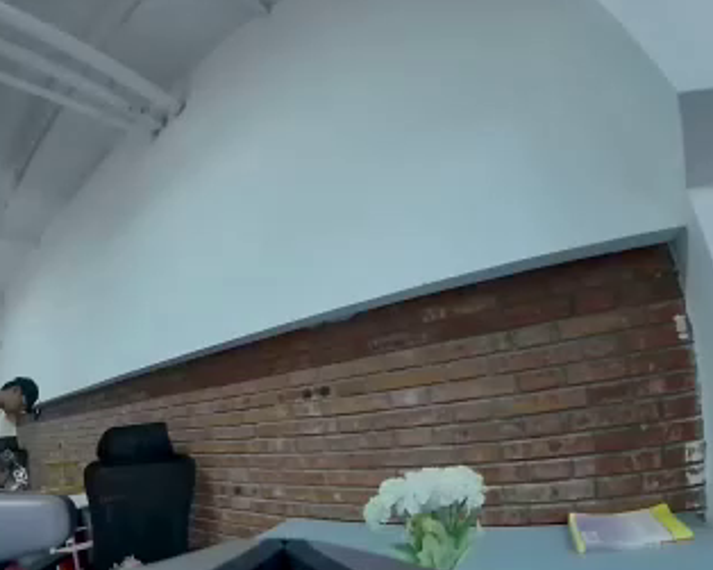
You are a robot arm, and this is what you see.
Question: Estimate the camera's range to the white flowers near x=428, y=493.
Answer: 0.373 metres.

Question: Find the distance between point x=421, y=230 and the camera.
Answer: 0.962 metres.

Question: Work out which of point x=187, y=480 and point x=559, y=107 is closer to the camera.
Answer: Point x=559, y=107.

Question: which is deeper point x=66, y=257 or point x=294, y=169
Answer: Point x=66, y=257.

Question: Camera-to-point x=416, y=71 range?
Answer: 1.108 metres.

